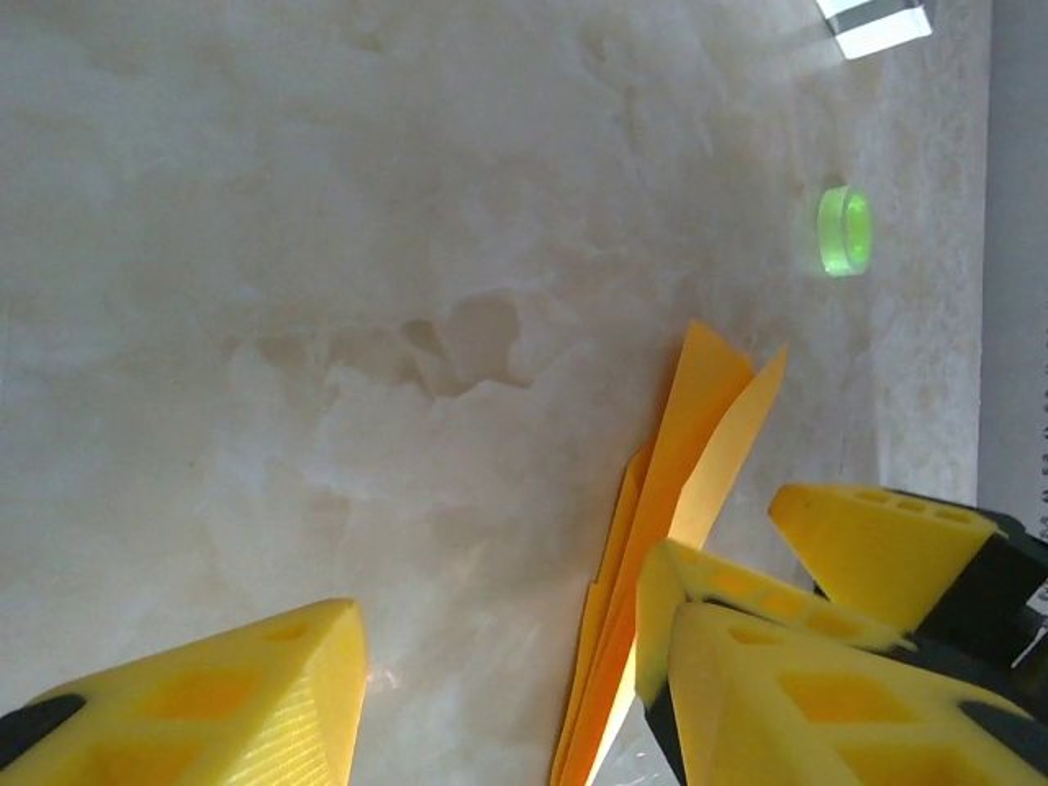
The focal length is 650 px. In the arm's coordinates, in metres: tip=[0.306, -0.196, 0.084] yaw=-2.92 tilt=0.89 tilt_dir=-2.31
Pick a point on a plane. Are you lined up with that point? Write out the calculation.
Plane: at (665, 524)
Going straight down, the gripper lands at: (297, 552)
Gap right in the image ≈ 0.131 m
Gap up in the image ≈ -0.010 m (measured parallel to the ground, though from here the point appears above the landing spot)
Image right, in the arm's axes = (cos(yaw), sin(yaw)) = (cos(-2.92), sin(-2.92)) = (-0.976, -0.220)
Image up, in the arm's axes = (-sin(yaw), cos(yaw)) = (0.220, -0.976)
Move = gap right * image right + gap up * image up = 0.131 * (-0.976, -0.220) + (-0.010) * (0.220, -0.976) = (-0.130, -0.019) m
Target = tip + move = (0.306, -0.196) + (-0.130, -0.019) = (0.176, -0.215) m
Length of the move = sqrt((-0.130)^2 + (-0.019)^2) = 0.131 m
Lined up (within 0.02 m)? 0.131 >= 0.02, so no
